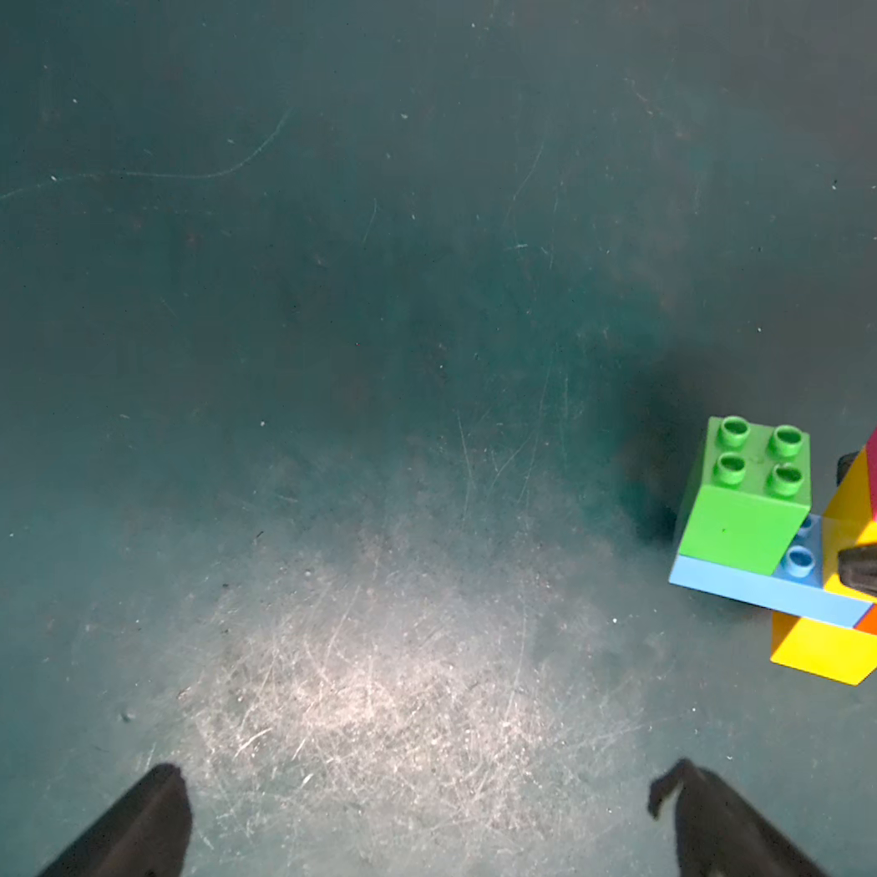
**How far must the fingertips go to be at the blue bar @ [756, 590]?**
About 0.160 meters.

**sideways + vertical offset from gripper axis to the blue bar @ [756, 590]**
0.118 meters to the right / 0.034 meters down.

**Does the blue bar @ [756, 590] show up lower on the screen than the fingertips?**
No.

